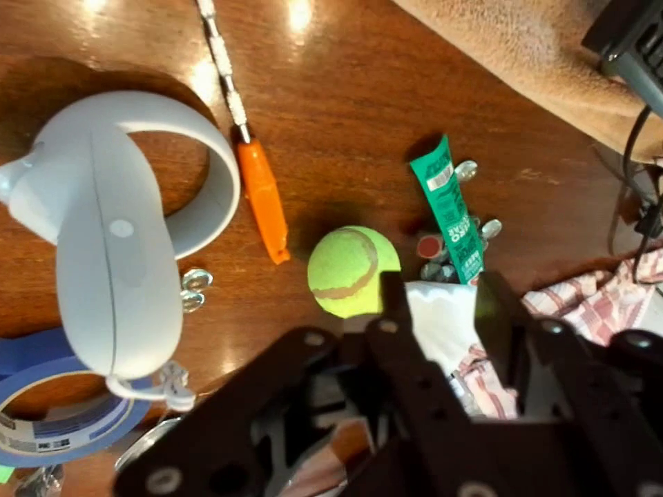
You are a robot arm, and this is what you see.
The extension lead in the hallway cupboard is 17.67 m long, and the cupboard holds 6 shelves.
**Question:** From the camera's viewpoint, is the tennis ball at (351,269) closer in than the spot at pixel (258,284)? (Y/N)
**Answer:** Y

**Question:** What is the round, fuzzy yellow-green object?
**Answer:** A tennis ball

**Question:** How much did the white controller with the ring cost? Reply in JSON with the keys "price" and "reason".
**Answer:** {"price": null, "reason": "The photo doesn't show what it cost."}

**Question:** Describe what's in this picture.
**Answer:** Seen from above past a dark gripper, a shiny brown wooden table holds a white controller with a ring, a tool with an orange end, a tennis ball, a green packet, a roll of blue tape, some clear glass pieces and a few cloths.

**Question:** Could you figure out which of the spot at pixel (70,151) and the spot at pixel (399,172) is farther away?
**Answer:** The spot at pixel (399,172)

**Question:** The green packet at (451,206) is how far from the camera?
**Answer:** Approximately 364mm

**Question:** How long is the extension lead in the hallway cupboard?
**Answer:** The extension lead is 17.67 m long.

